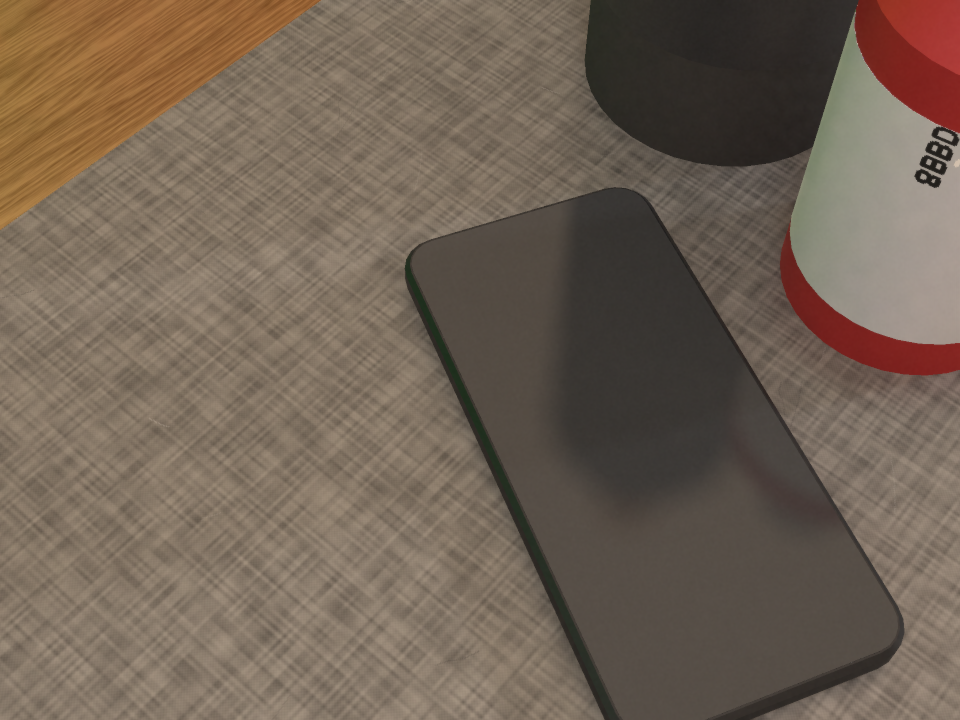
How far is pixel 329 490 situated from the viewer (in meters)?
0.352

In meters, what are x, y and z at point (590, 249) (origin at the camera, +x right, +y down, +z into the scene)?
(0.032, -0.032, 0.389)

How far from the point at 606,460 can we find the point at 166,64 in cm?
135.6

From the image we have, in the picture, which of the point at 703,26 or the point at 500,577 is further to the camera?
the point at 703,26

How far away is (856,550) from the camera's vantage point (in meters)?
0.335

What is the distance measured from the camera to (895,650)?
32.1 cm

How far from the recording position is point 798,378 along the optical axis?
14.72 inches

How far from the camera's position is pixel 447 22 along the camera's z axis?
45.5 cm

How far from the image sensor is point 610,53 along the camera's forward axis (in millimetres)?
412

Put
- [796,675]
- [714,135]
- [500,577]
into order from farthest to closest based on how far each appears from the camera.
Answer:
[714,135] > [500,577] > [796,675]

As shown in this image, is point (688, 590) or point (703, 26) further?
point (703, 26)

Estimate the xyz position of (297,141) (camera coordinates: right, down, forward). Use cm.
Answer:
(-5.7, -6.9, 42.3)

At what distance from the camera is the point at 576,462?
1.142ft

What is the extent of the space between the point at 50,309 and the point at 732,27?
20.8 centimetres

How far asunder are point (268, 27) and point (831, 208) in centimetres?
137.2

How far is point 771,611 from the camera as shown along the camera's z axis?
325 mm

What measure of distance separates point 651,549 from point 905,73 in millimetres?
127

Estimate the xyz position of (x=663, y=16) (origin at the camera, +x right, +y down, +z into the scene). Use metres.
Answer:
(0.052, -0.097, 0.382)

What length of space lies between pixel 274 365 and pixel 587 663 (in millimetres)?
122

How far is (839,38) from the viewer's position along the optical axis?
385 mm

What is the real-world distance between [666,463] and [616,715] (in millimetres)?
69

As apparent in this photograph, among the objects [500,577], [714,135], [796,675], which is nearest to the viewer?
[796,675]
